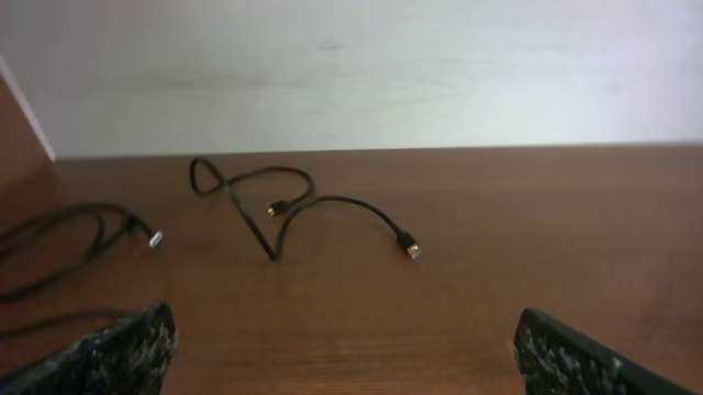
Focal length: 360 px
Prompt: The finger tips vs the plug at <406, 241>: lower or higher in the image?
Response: Lower.

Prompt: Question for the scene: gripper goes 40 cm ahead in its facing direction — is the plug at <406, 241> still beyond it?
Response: No.

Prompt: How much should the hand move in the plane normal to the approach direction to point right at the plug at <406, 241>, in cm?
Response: 5.8 cm right and 13.9 cm down.

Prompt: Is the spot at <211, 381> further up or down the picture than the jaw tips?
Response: Down.

